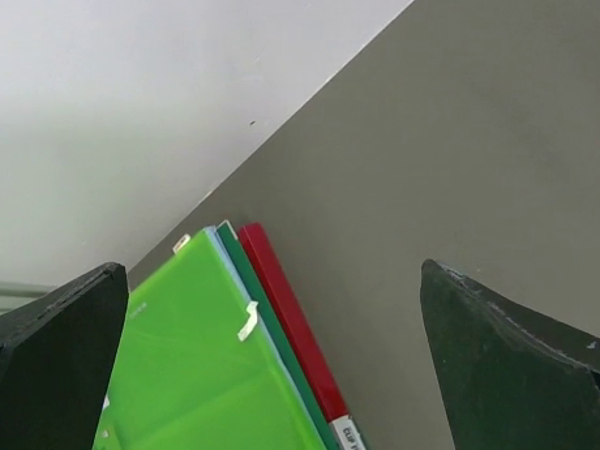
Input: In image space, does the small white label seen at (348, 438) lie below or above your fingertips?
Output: In the image, the small white label seen at (348, 438) is below the fingertips.
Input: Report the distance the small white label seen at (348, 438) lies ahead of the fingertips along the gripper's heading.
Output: Around 0.055 m forward.
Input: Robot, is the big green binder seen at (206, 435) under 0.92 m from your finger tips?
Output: yes
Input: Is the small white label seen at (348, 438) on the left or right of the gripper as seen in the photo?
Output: Hmm, right.
